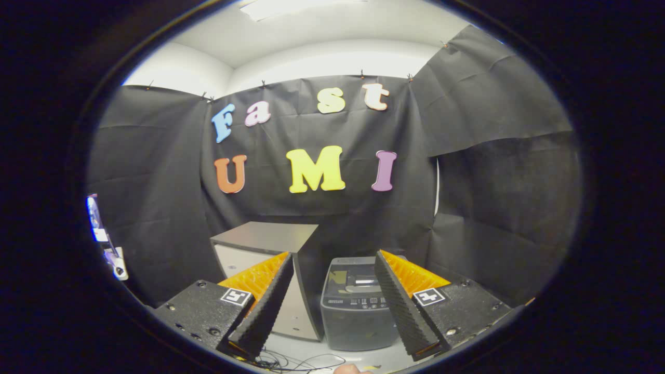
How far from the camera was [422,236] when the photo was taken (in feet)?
3.191

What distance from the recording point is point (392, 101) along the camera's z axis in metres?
0.910

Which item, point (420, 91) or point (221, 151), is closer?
point (420, 91)

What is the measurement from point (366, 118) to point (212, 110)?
1350mm

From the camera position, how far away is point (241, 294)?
0.200ft

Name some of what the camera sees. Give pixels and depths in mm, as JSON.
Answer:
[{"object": "washing machine", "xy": [356, 304], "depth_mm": 433}, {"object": "cabinet", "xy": [265, 244], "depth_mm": 474}]

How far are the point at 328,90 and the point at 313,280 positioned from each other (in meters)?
1.237

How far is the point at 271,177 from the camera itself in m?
1.056

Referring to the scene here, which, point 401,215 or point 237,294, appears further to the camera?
point 401,215

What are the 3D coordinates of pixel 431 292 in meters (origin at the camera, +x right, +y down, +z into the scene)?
(0.053, 0.066, 0.064)

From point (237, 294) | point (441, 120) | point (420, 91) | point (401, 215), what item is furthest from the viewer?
point (401, 215)

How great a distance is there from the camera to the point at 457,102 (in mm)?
478

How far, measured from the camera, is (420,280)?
0.086m

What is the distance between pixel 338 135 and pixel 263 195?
26.80 inches

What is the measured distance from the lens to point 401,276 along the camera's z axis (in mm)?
98

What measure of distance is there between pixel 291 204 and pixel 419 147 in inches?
35.95

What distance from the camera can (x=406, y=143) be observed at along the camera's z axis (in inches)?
37.44

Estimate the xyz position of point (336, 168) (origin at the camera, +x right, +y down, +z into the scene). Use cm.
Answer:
(-0.2, -14.4, 101.5)
